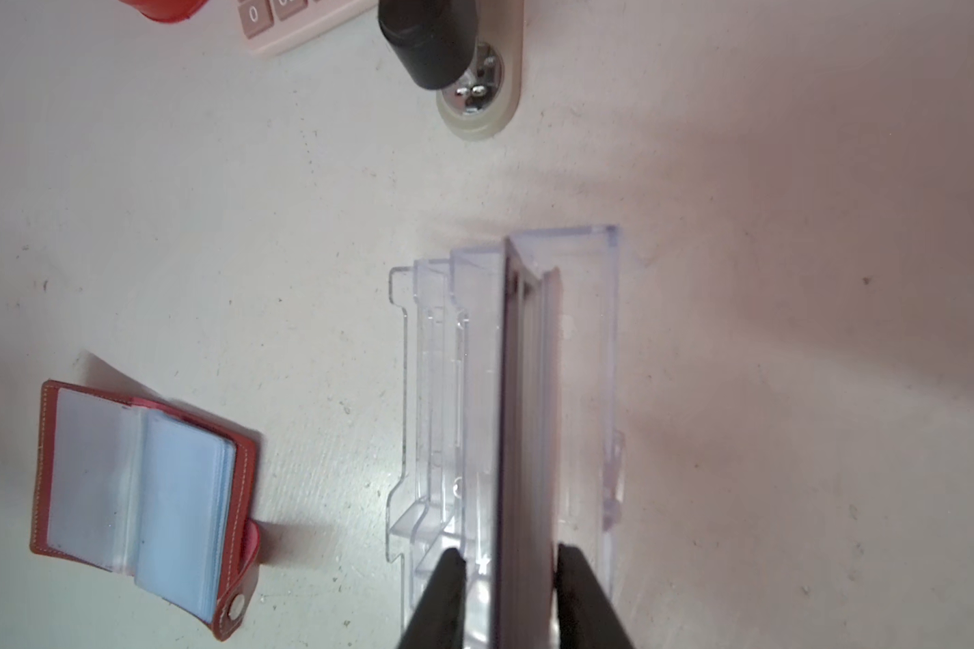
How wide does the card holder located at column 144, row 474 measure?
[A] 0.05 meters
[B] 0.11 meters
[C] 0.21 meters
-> [B]
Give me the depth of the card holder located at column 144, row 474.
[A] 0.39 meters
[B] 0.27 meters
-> [B]
